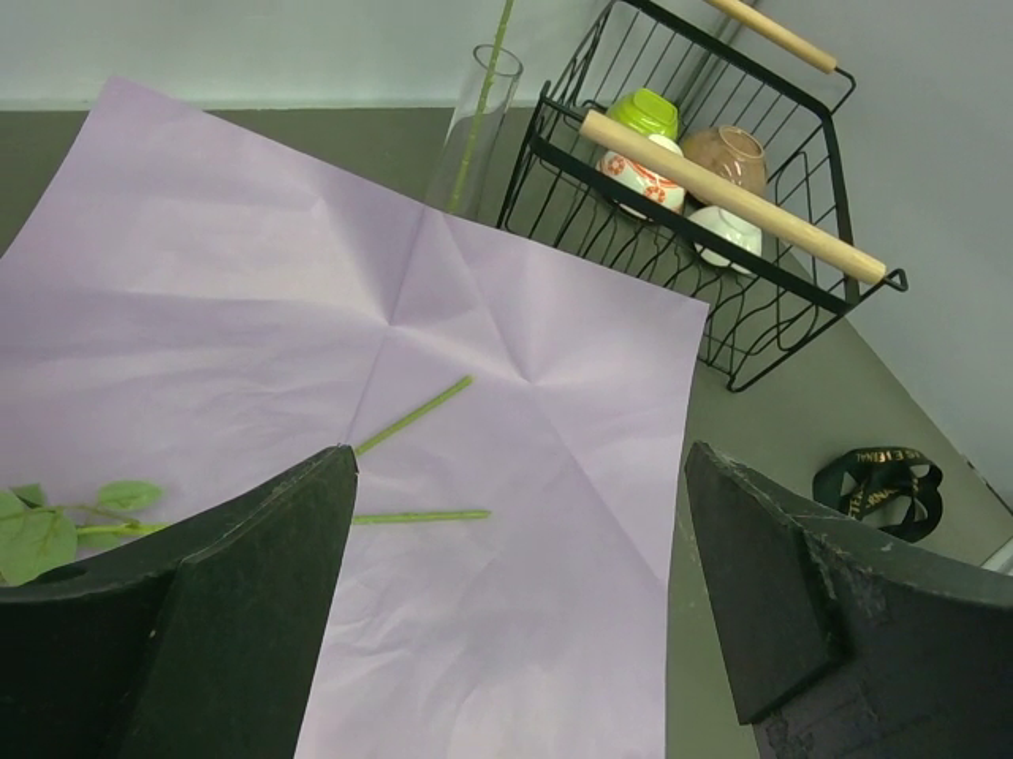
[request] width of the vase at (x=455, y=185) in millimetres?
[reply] 34 mm
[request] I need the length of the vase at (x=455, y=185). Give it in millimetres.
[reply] 124 mm
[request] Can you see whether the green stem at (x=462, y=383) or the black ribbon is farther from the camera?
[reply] The black ribbon
